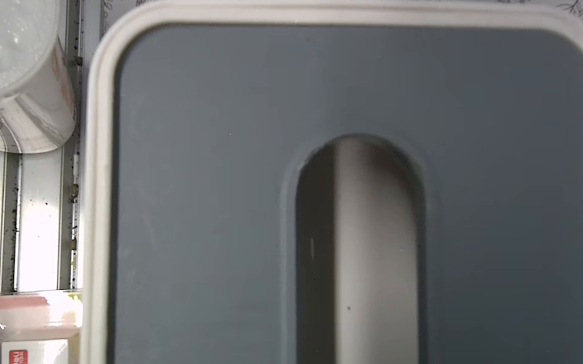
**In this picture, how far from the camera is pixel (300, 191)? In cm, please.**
Pixel (300, 191) sits about 9.5 cm away.

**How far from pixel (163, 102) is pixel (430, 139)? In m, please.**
I'd say 0.061 m.

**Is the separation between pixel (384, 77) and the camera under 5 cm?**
no

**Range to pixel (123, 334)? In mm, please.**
That's 80 mm.

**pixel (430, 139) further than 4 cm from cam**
yes

